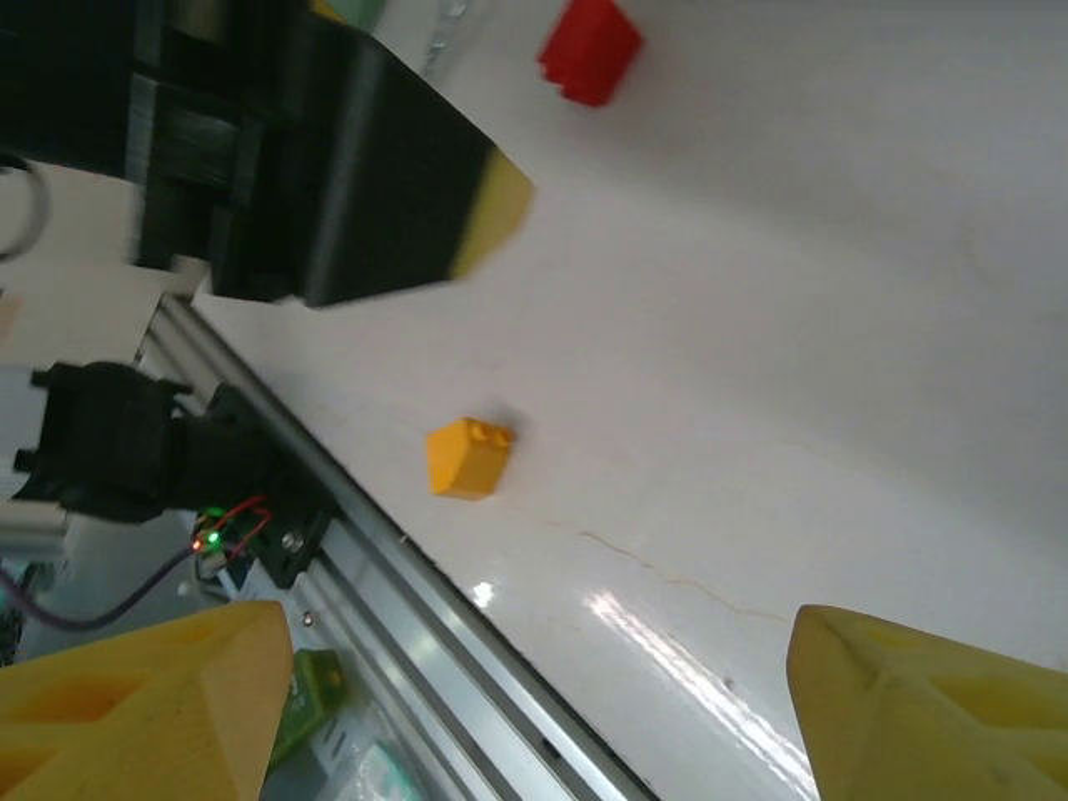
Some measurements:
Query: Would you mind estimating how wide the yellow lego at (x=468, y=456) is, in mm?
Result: About 41 mm, judging by the image.
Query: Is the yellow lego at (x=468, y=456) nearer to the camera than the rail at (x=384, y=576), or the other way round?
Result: Looks like the yellow lego.
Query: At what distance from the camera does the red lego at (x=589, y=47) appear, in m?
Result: 0.324 m from the camera.
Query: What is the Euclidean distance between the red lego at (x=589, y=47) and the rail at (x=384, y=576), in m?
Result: Best guess: 0.305 m.
